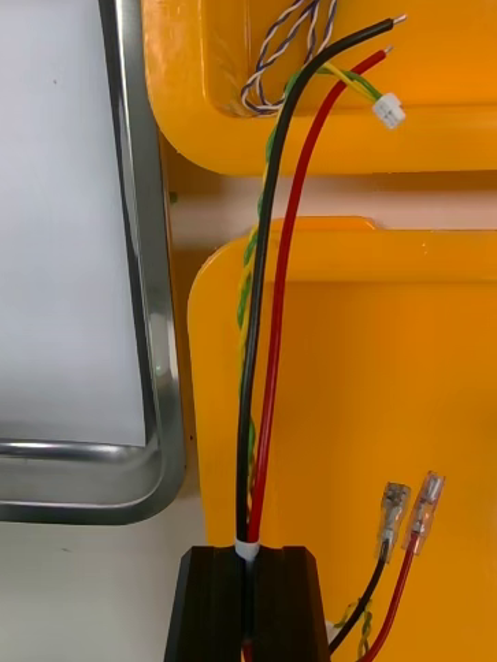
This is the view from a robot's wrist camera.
Operator: quick q: the spot at pixel x=474, y=659 farther from cam than the spot at pixel x=297, y=279? Answer yes or no.
Robot: yes
Operator: If I'm looking through this camera, how far away is the spot at pixel x=251, y=43, in inches? Leave out the unit.
Robot: 7.5
Operator: Checking: how far is the spot at pixel x=470, y=278 from my camera right now, in inches? Leave out the unit.
Robot: 5.9
Operator: Say which is more distant from the camera: the spot at pixel x=33, y=595 or the spot at pixel x=28, y=170.
Robot: spot at pixel x=33, y=595
Operator: Taking depth into account, what's the distance between the spot at pixel x=33, y=595 and the spot at pixel x=356, y=576, in inches? Leave out the unit.
Robot: 7.0
Operator: i need the depth for the spot at pixel x=356, y=576
Use inches. Leave out the unit.
Robot: 10.6
